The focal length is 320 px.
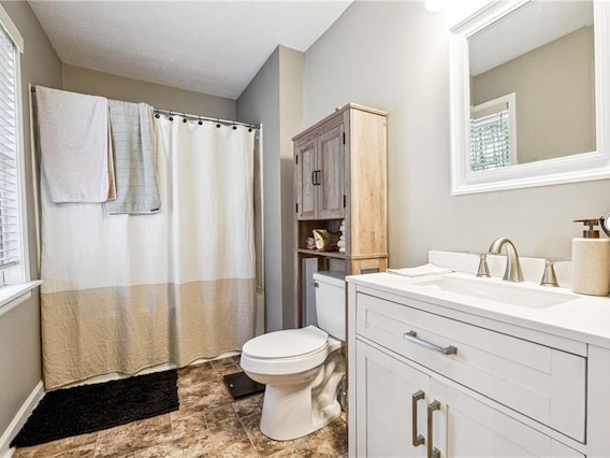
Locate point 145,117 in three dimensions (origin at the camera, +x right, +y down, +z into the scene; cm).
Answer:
(-115, -80, 233)

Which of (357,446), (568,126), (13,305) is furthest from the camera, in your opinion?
(13,305)

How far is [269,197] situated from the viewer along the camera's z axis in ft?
8.82

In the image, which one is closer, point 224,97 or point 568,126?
point 568,126

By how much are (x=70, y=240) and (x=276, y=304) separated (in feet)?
4.92

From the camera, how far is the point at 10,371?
5.31ft

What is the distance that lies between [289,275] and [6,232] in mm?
1663

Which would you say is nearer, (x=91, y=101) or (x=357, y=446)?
(x=357, y=446)

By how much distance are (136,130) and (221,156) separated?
2.03 ft

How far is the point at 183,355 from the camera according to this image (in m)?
2.48

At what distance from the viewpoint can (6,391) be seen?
1574 mm

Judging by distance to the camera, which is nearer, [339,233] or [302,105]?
[339,233]

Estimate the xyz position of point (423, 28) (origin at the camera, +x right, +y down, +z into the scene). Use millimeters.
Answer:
(567, -955, 1495)

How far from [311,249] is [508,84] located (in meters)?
1.33

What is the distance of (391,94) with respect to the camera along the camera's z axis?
5.53ft

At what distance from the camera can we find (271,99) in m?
2.60

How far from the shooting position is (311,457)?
146 centimetres

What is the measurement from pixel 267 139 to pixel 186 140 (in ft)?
2.11

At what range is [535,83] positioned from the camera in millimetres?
1104

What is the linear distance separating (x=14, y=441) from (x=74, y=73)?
2676mm

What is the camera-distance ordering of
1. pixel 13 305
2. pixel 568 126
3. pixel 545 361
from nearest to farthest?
pixel 545 361 < pixel 568 126 < pixel 13 305

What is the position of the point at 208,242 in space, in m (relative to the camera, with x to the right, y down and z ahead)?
(-0.77, 0.11, 2.58)

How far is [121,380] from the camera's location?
2.28m
